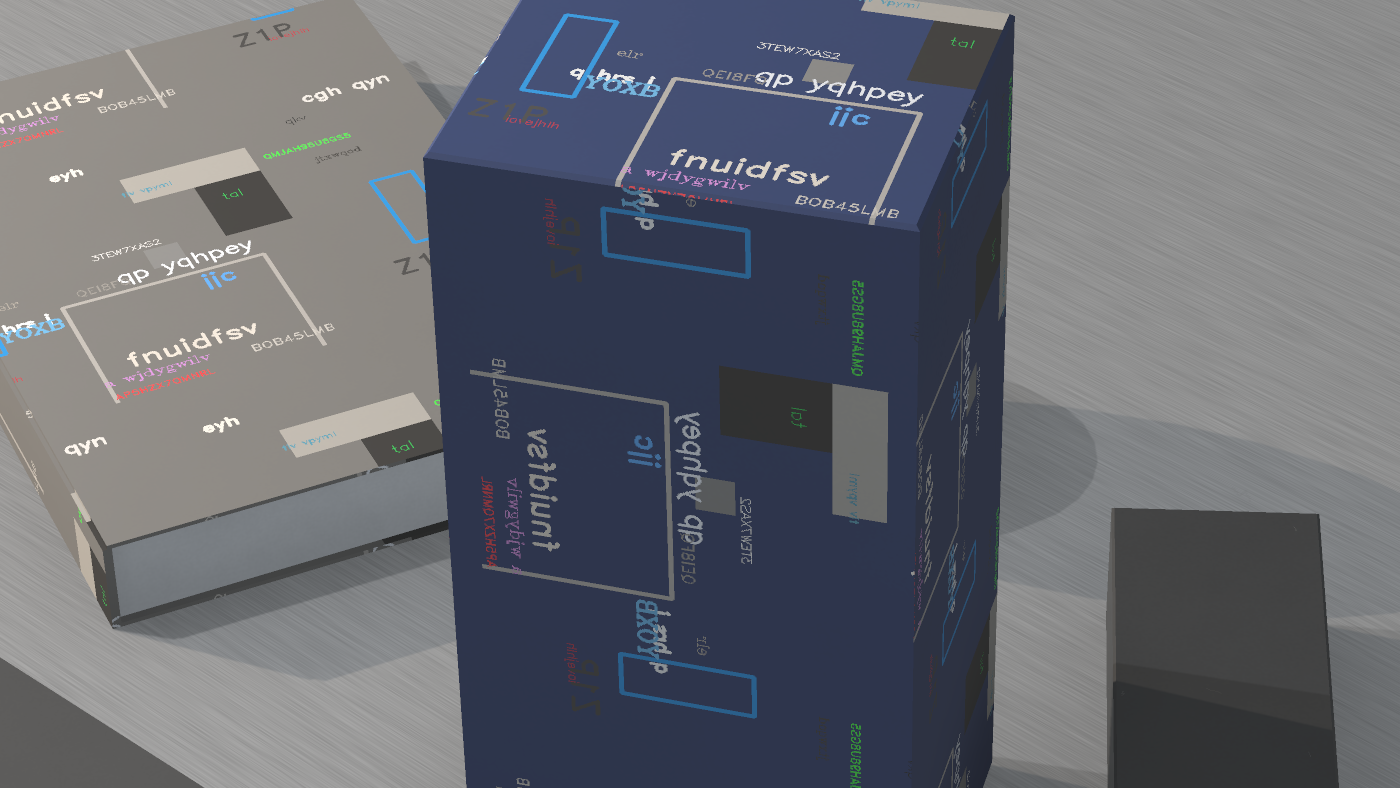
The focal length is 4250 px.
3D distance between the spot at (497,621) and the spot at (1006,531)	17.4 centimeters
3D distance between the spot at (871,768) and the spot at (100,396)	23.2 centimeters
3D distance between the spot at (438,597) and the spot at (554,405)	16.8 centimeters
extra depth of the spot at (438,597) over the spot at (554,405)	16.0 centimeters
